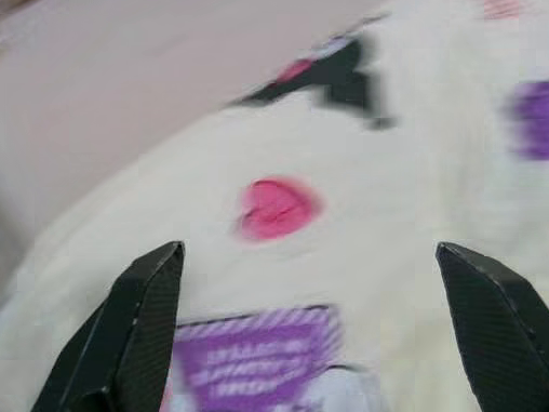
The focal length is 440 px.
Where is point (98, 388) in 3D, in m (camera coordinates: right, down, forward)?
(-0.027, 0.028, 0.067)

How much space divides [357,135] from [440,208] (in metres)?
0.113

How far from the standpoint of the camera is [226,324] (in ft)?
1.044

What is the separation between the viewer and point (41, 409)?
6.5 centimetres

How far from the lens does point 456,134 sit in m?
0.395

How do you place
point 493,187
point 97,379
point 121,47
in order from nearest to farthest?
point 97,379
point 493,187
point 121,47

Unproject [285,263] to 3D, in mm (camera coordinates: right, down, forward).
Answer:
(9, 45, 347)

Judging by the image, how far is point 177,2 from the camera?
0.914 meters

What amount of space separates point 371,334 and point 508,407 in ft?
0.697

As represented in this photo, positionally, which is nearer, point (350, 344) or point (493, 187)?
point (350, 344)

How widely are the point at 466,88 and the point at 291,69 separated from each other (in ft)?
0.663

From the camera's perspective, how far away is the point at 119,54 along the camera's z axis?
2.731 feet

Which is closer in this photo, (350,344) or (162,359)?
(162,359)

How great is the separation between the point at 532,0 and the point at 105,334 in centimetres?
65.1

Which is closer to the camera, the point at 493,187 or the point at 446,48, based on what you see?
the point at 493,187

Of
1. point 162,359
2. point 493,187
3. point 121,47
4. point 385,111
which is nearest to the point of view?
point 162,359

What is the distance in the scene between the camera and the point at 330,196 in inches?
14.99

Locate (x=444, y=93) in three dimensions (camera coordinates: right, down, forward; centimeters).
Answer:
(17.1, -11.3, 44.1)

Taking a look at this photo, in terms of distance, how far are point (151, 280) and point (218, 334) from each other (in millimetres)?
238

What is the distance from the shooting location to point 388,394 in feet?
0.849

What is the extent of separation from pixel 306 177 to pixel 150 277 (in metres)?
0.320

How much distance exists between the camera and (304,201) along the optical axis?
0.384m

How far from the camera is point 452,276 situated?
0.351 ft
